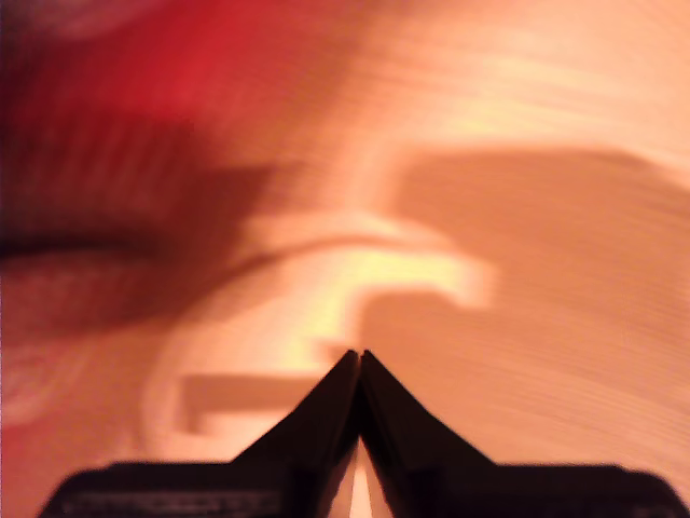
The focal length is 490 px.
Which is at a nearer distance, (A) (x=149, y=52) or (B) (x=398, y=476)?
(B) (x=398, y=476)

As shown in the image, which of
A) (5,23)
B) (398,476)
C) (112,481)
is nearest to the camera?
(112,481)

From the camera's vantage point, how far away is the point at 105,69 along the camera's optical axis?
6.63 inches

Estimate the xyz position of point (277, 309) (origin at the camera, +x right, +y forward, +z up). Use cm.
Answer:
(-2.6, 17.6, -1.8)

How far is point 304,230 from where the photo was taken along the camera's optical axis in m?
0.18

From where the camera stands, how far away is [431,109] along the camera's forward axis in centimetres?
18.0

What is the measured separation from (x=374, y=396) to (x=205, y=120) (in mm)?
118

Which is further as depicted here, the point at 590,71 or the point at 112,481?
the point at 590,71

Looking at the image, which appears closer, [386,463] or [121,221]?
[386,463]

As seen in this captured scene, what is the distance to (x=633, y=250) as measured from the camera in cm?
19.0

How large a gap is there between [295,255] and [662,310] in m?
0.14

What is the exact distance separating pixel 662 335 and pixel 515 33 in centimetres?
12.9

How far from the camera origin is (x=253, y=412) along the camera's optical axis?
6.92 inches

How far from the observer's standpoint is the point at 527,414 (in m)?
0.19

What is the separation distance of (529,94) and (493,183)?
36 millimetres

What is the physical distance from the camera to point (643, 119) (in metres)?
0.19

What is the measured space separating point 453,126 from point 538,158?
0.114ft

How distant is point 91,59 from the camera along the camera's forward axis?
0.17 m

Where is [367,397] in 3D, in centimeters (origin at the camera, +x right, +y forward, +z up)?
(0.3, 10.5, -3.0)

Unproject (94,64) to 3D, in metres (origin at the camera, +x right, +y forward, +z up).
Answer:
(-0.088, 0.168, 0.067)

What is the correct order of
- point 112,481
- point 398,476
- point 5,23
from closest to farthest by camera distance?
point 112,481 < point 398,476 < point 5,23

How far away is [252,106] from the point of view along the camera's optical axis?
0.570 ft
